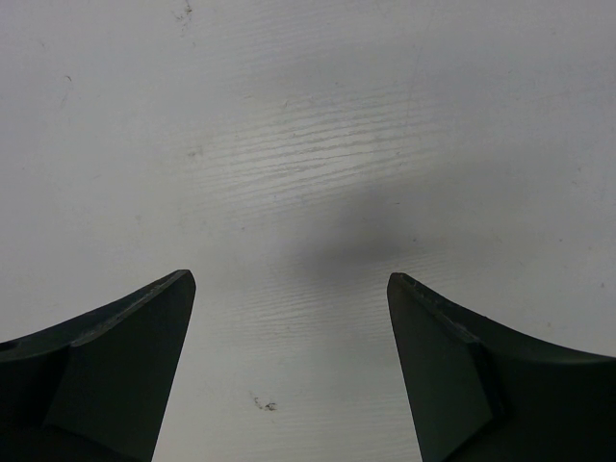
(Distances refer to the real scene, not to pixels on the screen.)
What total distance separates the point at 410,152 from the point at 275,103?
91 millimetres

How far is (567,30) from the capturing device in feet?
0.701

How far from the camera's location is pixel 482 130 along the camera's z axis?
22.7 centimetres

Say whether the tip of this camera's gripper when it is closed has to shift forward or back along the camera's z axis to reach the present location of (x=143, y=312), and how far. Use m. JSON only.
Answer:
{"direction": "back", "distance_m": 0.044}

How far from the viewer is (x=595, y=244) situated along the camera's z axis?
22.8cm

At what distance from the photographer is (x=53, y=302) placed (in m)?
0.281

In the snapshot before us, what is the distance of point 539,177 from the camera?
0.227 m

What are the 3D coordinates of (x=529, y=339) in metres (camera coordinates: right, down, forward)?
(0.049, 0.022, 0.081)

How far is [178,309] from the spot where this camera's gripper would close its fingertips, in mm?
43

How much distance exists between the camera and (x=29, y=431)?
0.065 metres

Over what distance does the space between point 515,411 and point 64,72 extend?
31.1 cm

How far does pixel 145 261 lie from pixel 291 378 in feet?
0.436

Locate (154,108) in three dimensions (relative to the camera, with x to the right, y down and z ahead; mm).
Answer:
(-100, -86, 250)

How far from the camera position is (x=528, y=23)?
0.707 feet

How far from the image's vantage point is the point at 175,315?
0.431 ft

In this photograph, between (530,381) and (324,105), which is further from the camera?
(324,105)

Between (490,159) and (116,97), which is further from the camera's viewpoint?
(116,97)

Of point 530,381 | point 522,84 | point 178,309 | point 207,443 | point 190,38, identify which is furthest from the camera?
point 207,443

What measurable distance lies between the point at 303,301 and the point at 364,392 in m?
0.077

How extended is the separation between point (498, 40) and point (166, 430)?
35.0cm

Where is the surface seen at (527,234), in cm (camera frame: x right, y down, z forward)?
(13.9, -0.2, 23.2)

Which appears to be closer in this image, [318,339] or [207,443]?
[318,339]

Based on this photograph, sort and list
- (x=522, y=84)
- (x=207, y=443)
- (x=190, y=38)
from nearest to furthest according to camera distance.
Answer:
(x=522, y=84), (x=190, y=38), (x=207, y=443)

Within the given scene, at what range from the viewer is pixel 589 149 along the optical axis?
0.221 metres

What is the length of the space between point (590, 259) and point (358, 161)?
0.511 feet

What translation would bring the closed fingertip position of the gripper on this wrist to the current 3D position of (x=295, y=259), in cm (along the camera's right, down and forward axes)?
(-0.1, -0.2, 10.4)

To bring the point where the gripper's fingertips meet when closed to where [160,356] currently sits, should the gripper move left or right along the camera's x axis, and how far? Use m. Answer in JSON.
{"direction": "left", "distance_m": 0.040}
